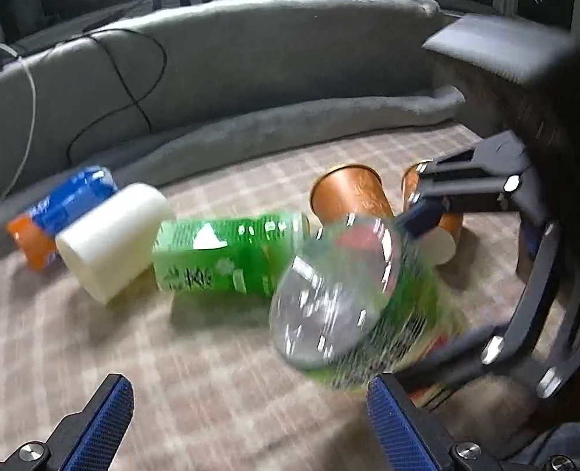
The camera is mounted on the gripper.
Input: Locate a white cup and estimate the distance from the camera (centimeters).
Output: (113, 245), 26 cm
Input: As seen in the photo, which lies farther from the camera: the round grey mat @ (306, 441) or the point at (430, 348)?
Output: I can't spot any round grey mat.
